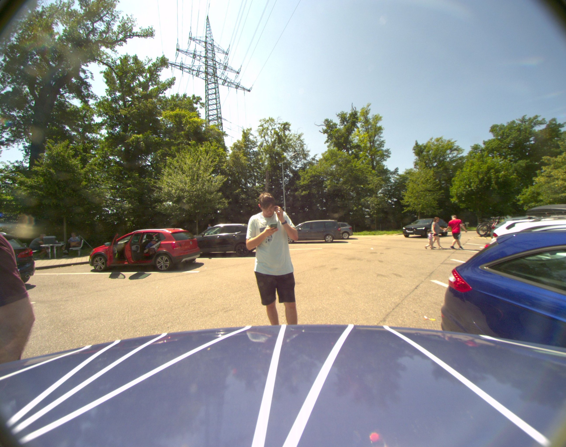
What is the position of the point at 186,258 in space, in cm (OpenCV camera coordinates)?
(-354, 120, 722)

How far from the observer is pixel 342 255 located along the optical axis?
32.3 feet

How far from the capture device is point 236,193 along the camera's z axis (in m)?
23.1

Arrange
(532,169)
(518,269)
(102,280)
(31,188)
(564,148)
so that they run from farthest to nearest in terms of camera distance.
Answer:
(532,169) > (564,148) > (31,188) > (102,280) > (518,269)

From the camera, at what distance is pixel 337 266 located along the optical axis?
7488 millimetres

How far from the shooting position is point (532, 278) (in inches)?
52.9

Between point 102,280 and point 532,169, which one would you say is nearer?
point 102,280

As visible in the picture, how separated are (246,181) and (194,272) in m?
19.3

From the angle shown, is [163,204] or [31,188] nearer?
[31,188]

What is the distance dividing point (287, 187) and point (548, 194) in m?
23.5

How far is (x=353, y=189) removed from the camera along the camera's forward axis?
86.2 feet

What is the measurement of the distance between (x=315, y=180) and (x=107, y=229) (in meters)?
23.2

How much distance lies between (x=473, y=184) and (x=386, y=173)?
40.1 feet

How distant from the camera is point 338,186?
27578 mm

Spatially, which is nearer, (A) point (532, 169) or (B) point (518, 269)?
(B) point (518, 269)

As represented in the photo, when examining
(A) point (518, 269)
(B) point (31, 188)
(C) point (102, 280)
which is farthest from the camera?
(B) point (31, 188)

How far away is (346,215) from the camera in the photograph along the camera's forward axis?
1167 inches

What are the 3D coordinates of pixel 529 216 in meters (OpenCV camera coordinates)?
(9.37, -0.34, 7.59)

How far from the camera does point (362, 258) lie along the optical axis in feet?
28.7

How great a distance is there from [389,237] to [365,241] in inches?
186

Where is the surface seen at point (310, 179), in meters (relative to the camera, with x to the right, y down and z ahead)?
(3.60, -6.35, 27.16)

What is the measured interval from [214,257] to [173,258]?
3.83 meters

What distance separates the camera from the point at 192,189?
15058 mm
